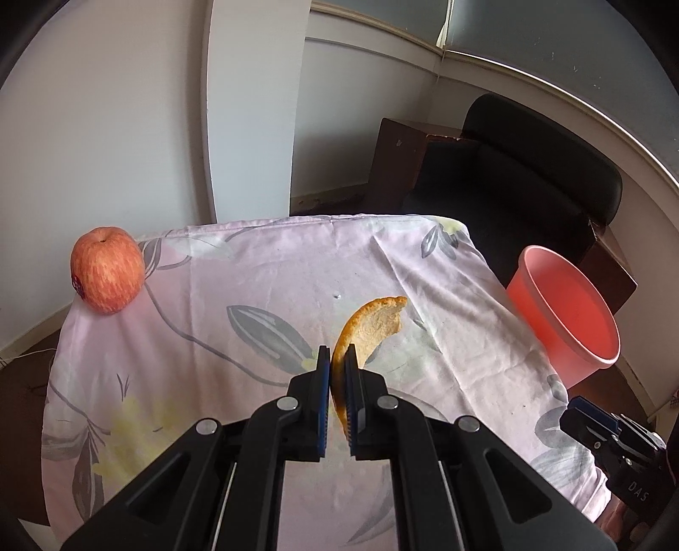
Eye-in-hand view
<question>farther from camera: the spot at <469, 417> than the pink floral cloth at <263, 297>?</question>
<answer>No</answer>
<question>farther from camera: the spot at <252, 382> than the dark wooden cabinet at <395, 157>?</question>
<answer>No</answer>
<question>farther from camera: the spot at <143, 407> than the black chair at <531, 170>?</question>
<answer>No</answer>
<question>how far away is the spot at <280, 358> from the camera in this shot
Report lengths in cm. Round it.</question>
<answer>19 cm.</answer>
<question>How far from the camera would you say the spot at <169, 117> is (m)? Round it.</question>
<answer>Around 0.51 m.</answer>
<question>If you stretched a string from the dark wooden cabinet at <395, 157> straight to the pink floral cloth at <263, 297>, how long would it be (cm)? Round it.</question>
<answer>About 72 cm apart.</answer>
